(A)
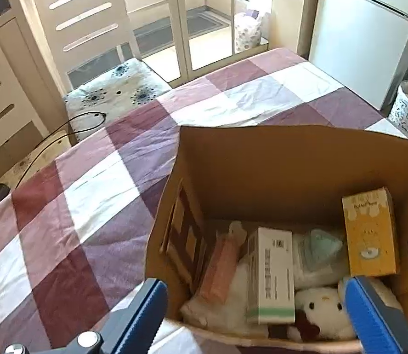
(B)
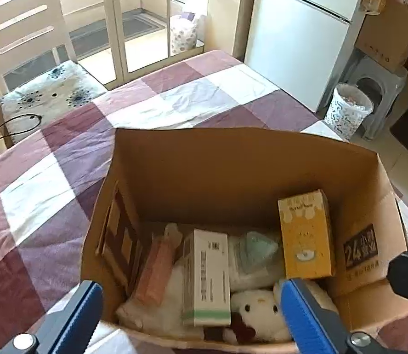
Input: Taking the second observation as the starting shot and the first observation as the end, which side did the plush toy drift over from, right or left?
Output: Left.
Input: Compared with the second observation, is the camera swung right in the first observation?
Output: No.
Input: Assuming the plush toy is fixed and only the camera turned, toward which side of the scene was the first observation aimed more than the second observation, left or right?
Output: Left.
